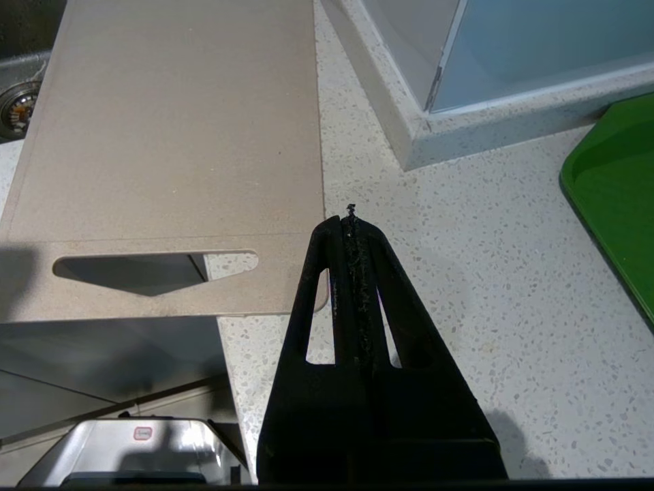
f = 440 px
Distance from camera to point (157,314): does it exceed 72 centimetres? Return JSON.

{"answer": false}

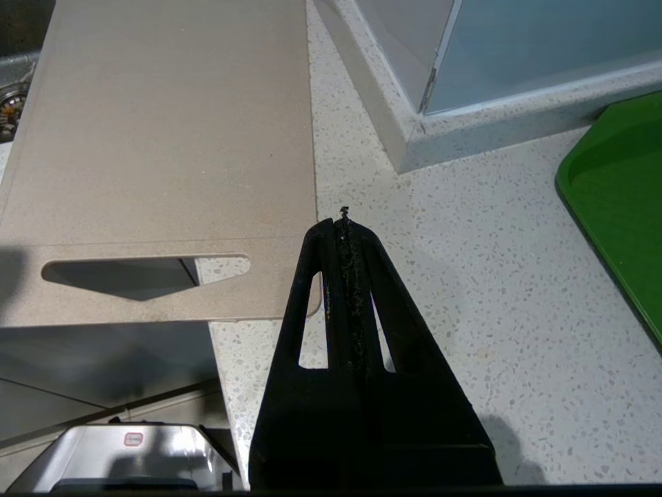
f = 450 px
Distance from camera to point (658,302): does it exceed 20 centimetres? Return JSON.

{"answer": true}

